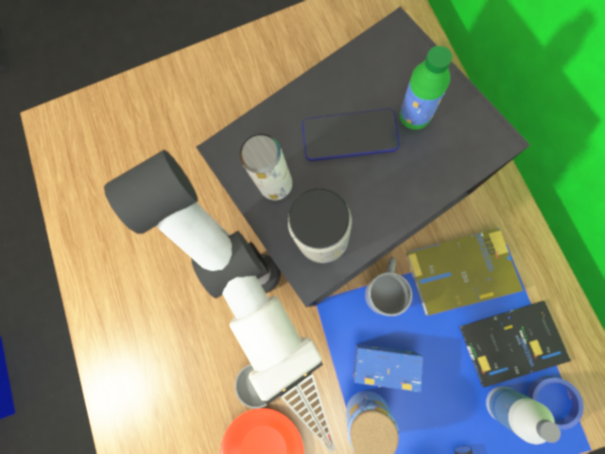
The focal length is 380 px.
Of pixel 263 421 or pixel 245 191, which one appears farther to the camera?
pixel 263 421

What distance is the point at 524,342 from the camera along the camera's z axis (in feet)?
2.519

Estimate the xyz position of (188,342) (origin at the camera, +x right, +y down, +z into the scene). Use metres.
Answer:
(-0.249, 0.254, 0.837)

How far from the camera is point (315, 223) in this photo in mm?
447

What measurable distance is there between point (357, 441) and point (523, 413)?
279 millimetres

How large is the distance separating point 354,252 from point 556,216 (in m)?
0.641

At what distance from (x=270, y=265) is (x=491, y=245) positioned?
1.521ft

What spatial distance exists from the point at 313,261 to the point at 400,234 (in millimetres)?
138

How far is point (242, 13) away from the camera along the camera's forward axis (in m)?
2.075

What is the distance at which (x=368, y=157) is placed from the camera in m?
0.607

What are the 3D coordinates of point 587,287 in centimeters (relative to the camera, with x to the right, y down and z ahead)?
(67.9, 14.3, 91.1)

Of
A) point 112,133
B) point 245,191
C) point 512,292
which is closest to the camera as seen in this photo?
point 245,191

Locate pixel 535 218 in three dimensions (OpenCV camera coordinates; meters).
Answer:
(0.503, -0.019, 0.825)

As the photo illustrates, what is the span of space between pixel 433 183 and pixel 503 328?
39.1 centimetres

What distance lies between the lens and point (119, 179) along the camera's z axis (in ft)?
1.291

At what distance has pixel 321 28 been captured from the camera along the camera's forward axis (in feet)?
3.158

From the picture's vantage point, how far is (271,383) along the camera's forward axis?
0.501 m

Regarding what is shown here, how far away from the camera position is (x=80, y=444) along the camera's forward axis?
170.3cm

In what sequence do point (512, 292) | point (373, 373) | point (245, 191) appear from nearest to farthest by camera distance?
point (245, 191) → point (373, 373) → point (512, 292)

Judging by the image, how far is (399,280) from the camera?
2.529 ft

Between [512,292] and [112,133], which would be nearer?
[512,292]

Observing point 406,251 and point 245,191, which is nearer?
point 245,191

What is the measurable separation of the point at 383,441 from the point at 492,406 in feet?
0.825
